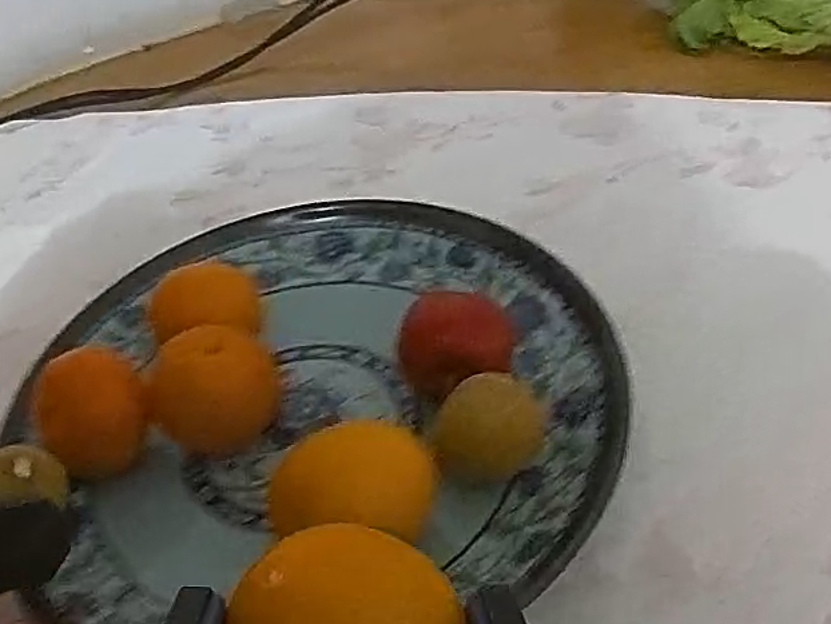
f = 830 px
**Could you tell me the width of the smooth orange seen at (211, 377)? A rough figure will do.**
around 35mm

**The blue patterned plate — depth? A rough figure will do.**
around 271mm

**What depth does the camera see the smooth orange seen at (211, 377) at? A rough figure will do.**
around 209mm

